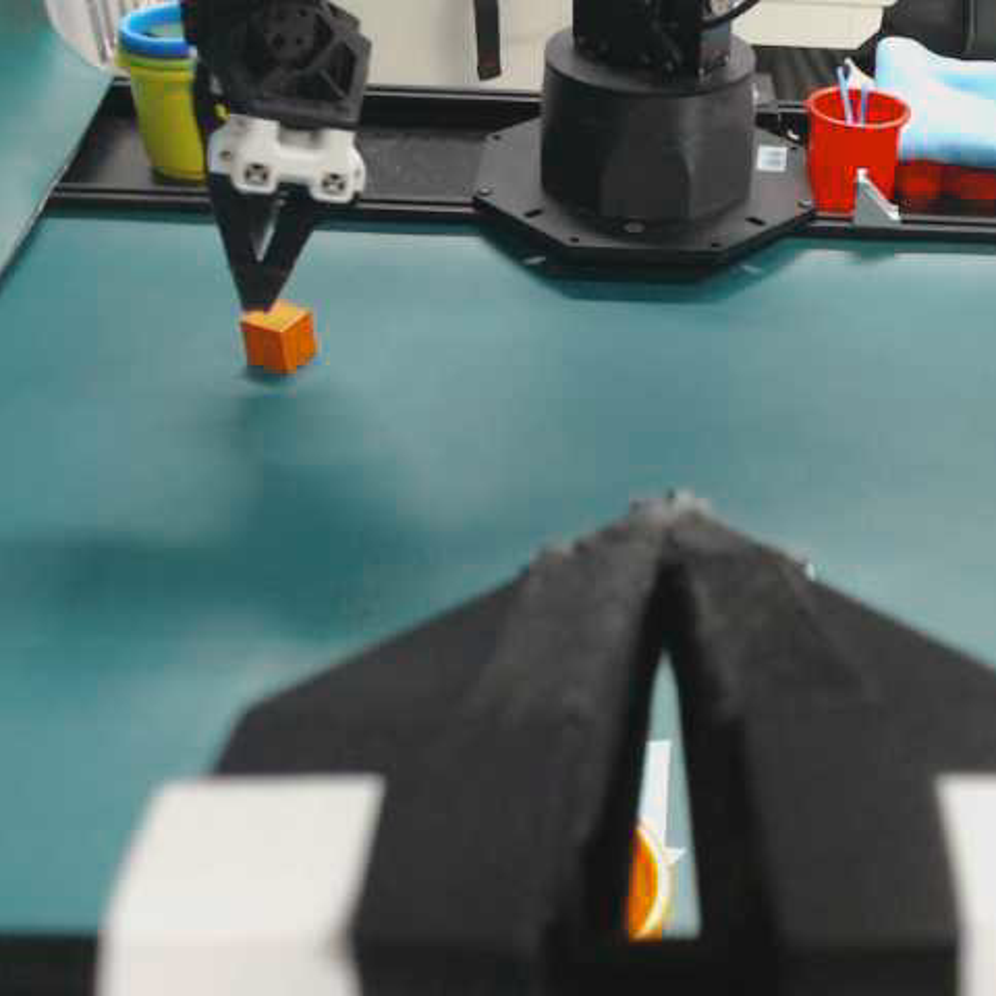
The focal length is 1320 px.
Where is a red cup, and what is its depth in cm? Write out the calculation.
Location: (853, 146)
Edges: (810, 150), (897, 150)
Size in pixels = 897 - 810 = 87 px
Actual size: about 5.3 cm
Depth = focal length * actual size / size in pixels = 1320 * 5.3 / 87 = 80.4 cm
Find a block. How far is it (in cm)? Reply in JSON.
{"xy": [279, 339], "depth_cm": 64.5}
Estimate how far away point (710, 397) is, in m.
0.652
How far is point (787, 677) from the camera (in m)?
0.074
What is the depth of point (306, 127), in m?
0.576
